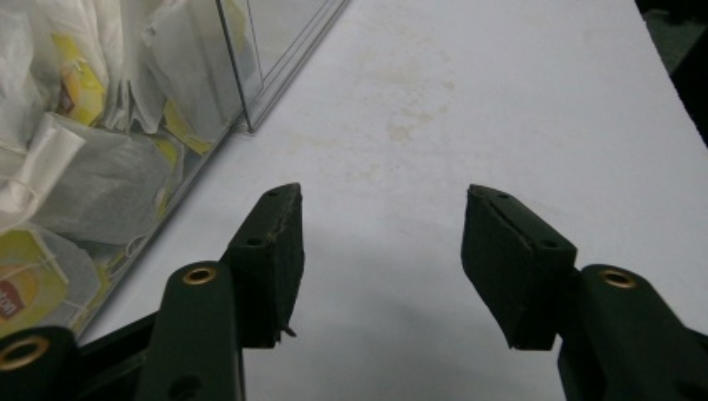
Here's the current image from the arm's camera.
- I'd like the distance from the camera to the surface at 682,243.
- About 14.4 centimeters
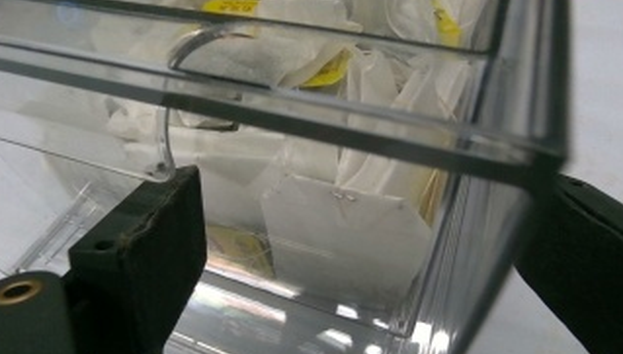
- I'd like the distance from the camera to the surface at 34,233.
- About 17.6 centimeters
